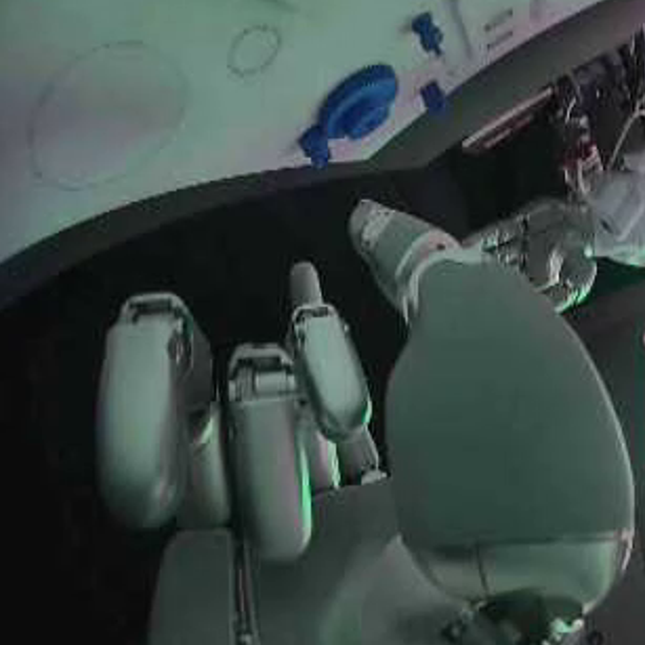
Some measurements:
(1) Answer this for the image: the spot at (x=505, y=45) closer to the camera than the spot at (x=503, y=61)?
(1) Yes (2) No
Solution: (1)
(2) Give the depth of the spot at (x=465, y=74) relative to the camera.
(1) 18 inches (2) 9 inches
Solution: (2)
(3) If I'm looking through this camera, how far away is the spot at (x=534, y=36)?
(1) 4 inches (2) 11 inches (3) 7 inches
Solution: (3)
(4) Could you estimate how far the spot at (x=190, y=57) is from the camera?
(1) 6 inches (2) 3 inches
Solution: (2)
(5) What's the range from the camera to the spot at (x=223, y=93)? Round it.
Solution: 5 inches
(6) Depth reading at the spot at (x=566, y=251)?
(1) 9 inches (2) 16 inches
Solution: (1)
